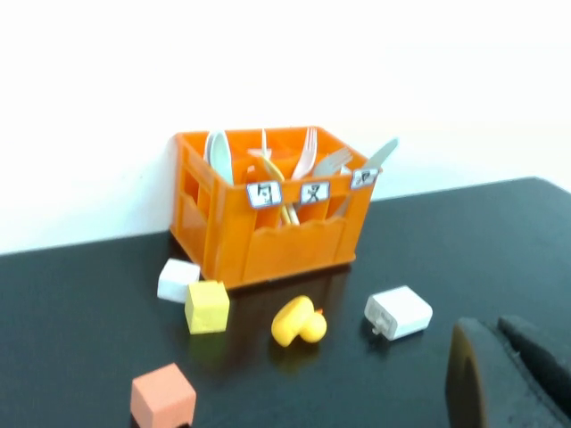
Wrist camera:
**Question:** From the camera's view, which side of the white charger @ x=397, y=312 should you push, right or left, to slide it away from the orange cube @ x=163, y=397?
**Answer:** left

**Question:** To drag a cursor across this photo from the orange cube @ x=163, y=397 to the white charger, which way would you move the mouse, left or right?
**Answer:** right

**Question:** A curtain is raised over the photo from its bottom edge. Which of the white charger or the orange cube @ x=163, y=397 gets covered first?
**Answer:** the orange cube

